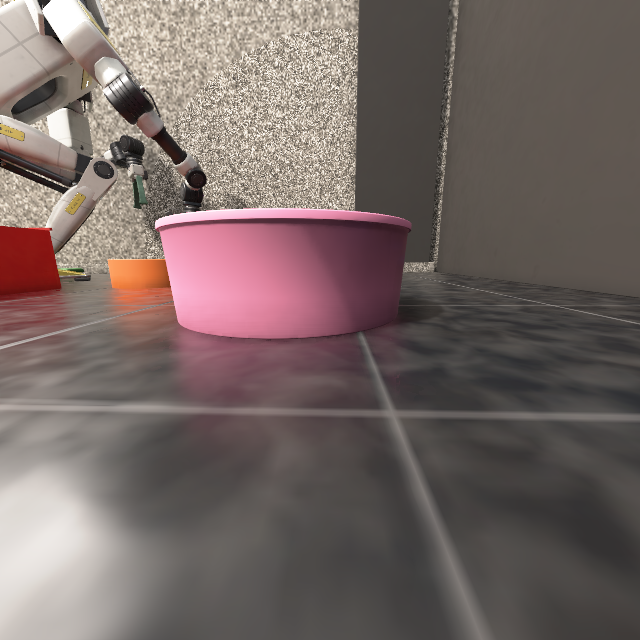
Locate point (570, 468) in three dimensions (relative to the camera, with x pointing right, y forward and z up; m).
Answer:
(0.102, 0.112, -0.061)

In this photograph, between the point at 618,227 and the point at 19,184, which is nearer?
the point at 618,227

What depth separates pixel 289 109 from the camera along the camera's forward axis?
151.2 centimetres

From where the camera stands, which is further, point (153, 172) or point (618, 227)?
point (153, 172)

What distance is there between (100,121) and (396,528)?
2288 mm

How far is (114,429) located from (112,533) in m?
0.067

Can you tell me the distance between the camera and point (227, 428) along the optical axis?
0.460 feet

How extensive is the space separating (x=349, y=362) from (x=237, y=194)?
167.2 cm

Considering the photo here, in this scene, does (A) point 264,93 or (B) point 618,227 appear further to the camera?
(A) point 264,93

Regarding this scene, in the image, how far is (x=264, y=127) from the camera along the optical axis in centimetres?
153.6

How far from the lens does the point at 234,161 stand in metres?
1.581

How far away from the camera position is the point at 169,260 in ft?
1.080

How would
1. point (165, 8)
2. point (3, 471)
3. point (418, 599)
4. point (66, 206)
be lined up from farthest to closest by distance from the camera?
1. point (165, 8)
2. point (66, 206)
3. point (3, 471)
4. point (418, 599)

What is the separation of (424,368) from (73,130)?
1909mm

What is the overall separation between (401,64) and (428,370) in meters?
1.838

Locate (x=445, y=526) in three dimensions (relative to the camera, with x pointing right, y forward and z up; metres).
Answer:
(0.040, 0.088, -0.066)

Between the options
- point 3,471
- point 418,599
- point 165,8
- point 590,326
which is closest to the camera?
point 418,599

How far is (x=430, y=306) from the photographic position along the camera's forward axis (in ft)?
1.601

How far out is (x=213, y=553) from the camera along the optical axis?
0.081 meters

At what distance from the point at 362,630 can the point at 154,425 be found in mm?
126

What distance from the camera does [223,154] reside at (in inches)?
62.01

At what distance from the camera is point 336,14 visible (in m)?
1.409

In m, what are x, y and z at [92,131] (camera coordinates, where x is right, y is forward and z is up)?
(-1.306, 1.578, 1.082)
